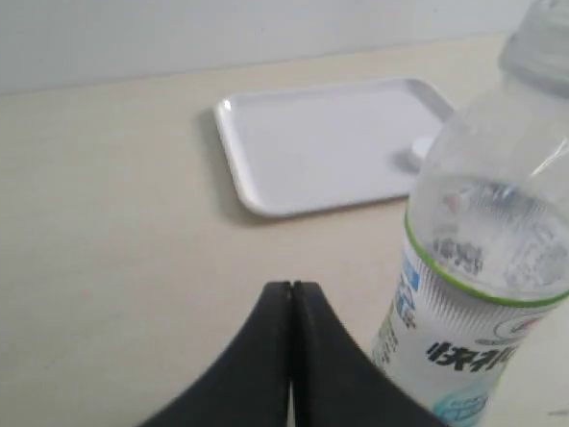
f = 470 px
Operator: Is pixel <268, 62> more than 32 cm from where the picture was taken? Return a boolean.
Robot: true
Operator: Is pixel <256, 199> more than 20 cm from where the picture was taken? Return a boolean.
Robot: true
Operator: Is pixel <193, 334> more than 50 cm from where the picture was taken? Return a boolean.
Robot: false
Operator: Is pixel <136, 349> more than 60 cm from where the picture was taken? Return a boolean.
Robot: false
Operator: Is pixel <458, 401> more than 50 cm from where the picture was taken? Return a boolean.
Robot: false
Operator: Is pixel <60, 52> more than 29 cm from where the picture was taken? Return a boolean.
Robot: true
